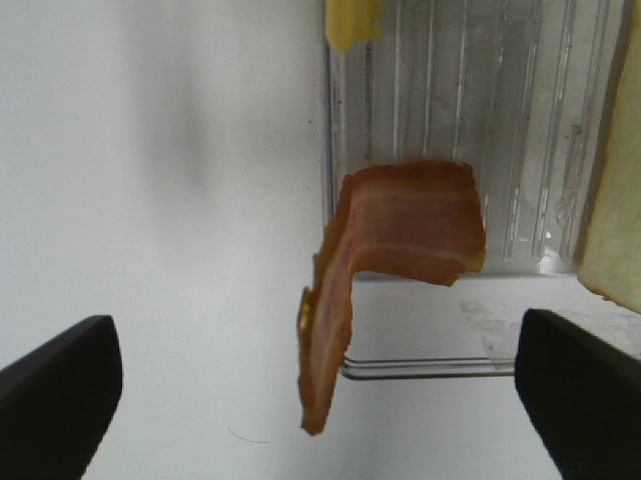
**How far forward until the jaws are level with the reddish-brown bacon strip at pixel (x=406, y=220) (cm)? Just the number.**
7.0

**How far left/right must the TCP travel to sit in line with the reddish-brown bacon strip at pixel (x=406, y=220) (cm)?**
right 3.4

